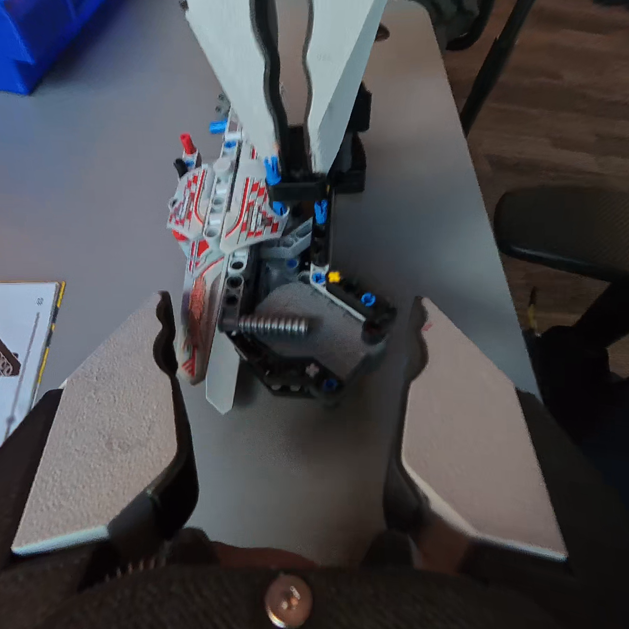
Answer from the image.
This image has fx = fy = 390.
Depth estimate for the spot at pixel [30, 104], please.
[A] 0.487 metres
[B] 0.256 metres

[B] 0.256 metres

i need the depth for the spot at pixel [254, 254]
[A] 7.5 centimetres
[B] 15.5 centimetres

[B] 15.5 centimetres

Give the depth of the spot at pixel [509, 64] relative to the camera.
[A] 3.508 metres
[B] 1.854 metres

[B] 1.854 metres

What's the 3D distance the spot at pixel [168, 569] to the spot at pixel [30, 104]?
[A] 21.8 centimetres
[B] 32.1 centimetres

[B] 32.1 centimetres

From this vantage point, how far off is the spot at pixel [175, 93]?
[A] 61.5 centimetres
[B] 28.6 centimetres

[B] 28.6 centimetres

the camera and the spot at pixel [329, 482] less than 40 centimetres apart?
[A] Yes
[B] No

[A] Yes

